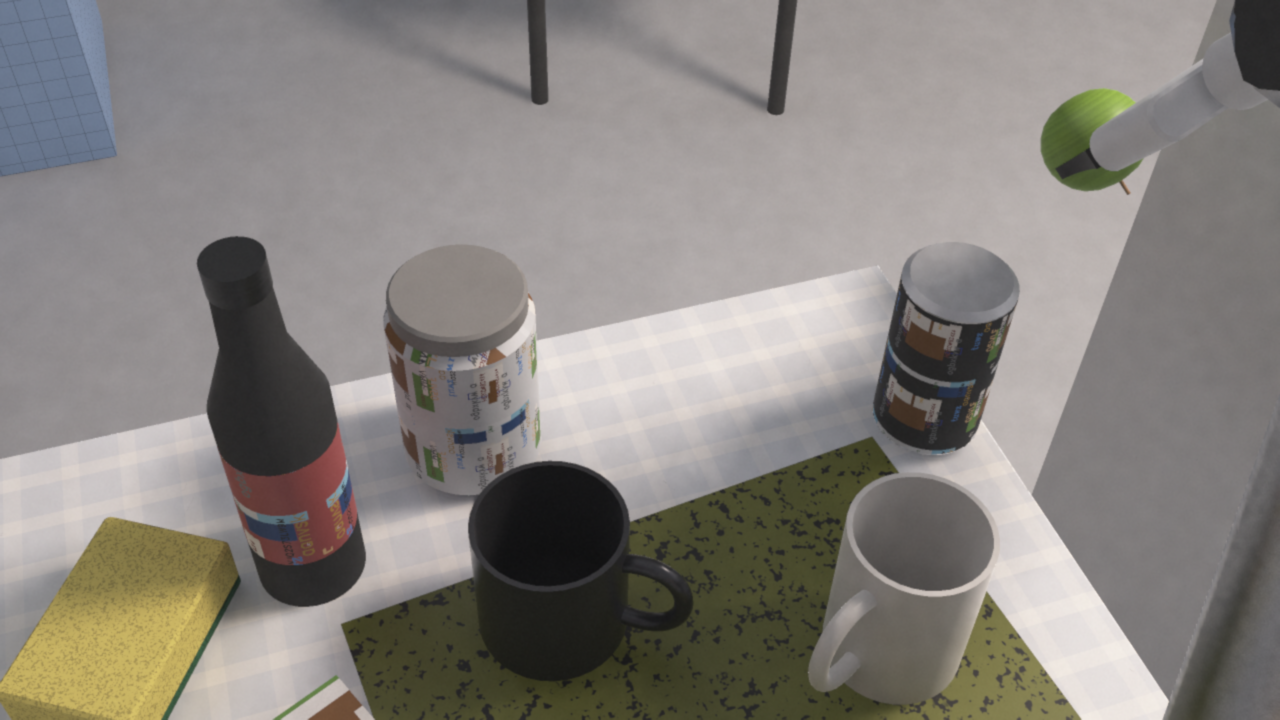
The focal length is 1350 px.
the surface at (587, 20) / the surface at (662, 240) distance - 0.58 m
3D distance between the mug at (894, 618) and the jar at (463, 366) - 0.26 m
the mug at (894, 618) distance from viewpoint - 0.66 m
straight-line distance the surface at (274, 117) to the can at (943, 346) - 1.61 m
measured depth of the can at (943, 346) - 0.76 m
